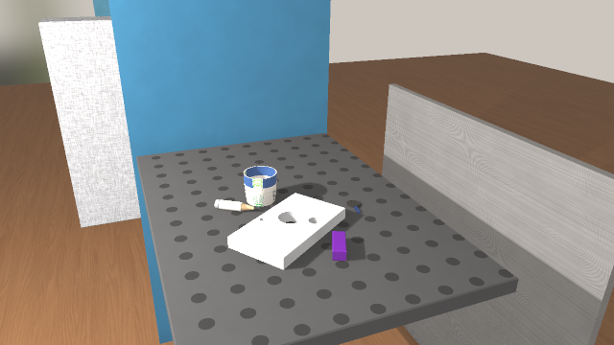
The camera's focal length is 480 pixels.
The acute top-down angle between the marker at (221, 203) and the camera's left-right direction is 13°.
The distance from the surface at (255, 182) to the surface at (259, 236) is 15.5 centimeters.
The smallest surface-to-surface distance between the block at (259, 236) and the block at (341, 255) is 2.0 centimeters.
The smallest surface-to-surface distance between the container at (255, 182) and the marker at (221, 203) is 1.9 centimeters.
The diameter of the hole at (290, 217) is 4.7 centimeters.
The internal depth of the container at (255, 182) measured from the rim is 5.8 centimeters.
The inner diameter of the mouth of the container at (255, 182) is 6.5 centimeters.
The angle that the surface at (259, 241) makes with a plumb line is 90°.
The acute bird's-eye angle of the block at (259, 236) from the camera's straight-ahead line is 33°.
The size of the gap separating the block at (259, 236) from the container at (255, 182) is 3.4 centimeters.
